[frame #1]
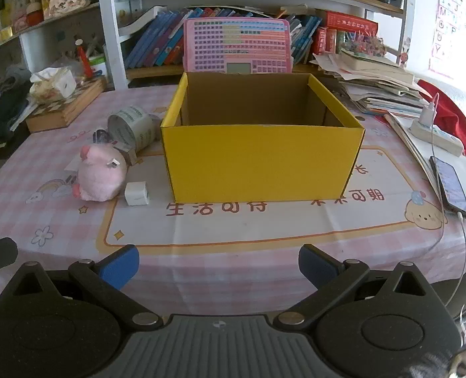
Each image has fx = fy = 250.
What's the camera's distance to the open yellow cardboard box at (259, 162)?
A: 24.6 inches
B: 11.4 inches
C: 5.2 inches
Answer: B
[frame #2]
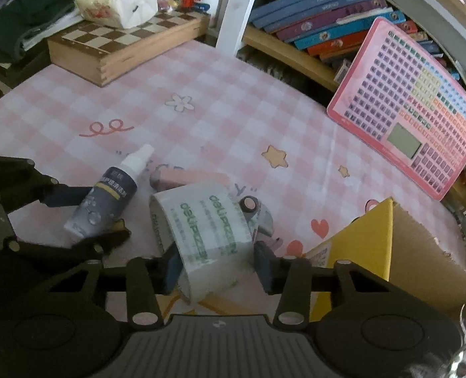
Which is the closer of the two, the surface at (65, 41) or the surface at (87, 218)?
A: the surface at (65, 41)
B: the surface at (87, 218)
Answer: B
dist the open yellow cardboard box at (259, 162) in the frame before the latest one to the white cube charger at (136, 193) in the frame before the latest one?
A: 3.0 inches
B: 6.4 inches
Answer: B
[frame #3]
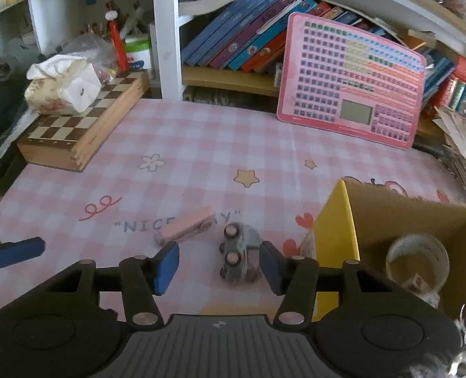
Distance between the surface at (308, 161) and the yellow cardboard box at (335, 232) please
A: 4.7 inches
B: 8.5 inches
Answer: B
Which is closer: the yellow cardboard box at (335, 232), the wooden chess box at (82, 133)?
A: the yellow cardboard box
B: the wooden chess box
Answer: A
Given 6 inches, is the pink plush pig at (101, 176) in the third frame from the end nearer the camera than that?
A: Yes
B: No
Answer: B
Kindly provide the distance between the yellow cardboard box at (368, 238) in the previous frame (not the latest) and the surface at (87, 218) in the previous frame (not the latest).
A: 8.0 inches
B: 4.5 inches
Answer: A
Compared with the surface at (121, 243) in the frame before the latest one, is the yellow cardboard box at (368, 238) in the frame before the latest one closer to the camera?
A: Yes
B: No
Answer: A
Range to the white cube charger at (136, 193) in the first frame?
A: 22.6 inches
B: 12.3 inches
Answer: B
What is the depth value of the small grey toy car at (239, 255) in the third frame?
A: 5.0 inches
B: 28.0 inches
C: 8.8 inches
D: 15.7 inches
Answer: C
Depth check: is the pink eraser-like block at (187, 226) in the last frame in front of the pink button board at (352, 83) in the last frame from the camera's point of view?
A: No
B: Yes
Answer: B
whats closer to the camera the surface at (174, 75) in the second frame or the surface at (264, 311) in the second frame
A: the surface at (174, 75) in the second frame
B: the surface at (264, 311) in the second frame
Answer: B
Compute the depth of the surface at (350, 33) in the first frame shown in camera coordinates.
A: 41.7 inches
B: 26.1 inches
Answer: B
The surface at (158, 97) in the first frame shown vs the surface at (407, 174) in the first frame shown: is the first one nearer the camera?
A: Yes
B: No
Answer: B
